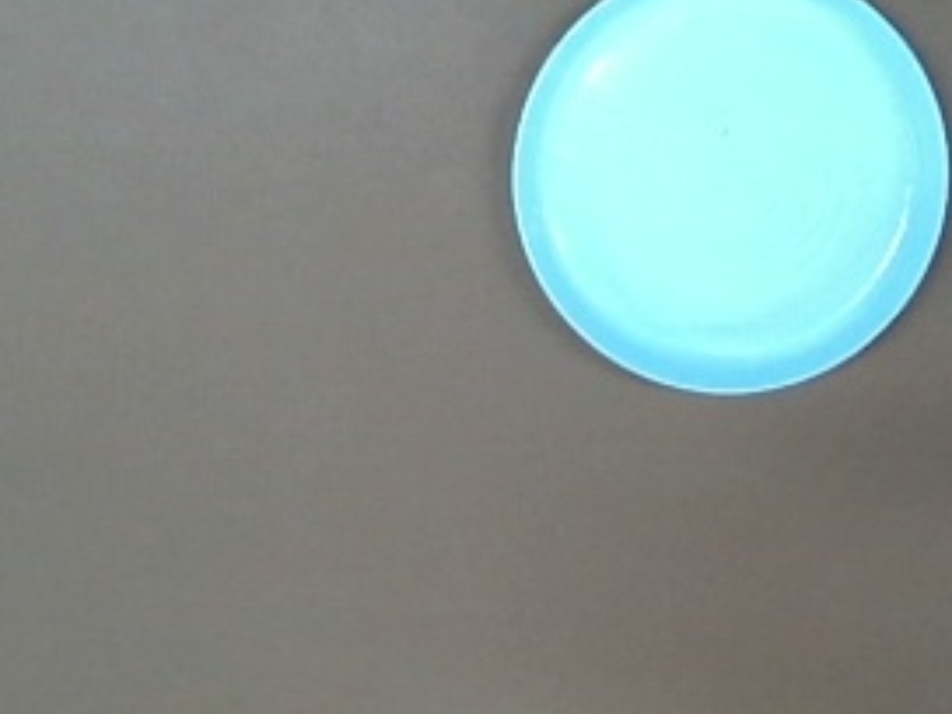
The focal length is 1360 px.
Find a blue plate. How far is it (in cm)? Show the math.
Location: (733, 134)
Opposite edges: (516, 176), (946, 176)
Size in pixels = 946 - 516 = 430 px
True size: about 18.5 cm
Distance = focal length * true size / size in pixels = 1360 * 18.5 / 430 = 58.5 cm
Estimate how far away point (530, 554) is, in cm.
63.6
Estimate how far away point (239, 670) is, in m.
0.654
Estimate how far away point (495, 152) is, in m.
0.600
